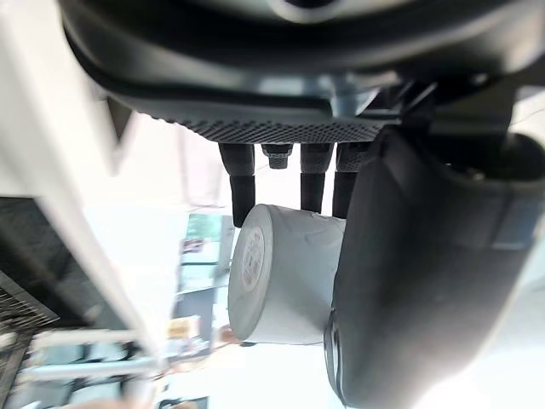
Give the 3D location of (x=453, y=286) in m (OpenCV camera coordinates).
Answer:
(0.032, 0.013, 0.047)

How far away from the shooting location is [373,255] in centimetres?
5.5

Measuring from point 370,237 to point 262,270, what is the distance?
0.05m

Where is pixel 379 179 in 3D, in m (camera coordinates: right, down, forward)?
(0.019, -0.008, 0.052)

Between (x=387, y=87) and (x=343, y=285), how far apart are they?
0.05m

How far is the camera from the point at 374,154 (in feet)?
0.17

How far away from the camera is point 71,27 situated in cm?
4.4

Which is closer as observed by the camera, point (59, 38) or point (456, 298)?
point (456, 298)

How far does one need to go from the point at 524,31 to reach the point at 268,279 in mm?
84

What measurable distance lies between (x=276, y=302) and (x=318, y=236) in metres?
0.03

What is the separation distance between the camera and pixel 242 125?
0.224ft

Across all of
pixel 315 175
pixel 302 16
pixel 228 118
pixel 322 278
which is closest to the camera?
pixel 302 16

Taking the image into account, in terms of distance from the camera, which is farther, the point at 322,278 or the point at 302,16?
the point at 322,278

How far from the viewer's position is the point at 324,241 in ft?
0.32

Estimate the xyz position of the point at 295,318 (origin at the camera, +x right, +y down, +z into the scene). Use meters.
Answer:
(0.004, 0.038, 0.094)

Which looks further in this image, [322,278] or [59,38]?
[59,38]

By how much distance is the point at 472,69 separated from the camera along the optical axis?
0.04 m

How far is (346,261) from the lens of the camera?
67 mm

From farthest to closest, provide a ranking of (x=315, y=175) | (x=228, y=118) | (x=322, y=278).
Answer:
(x=315, y=175) → (x=322, y=278) → (x=228, y=118)

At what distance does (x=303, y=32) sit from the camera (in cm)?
4.2

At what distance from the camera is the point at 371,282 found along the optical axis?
5.7cm

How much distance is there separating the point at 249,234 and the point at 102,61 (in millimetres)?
79
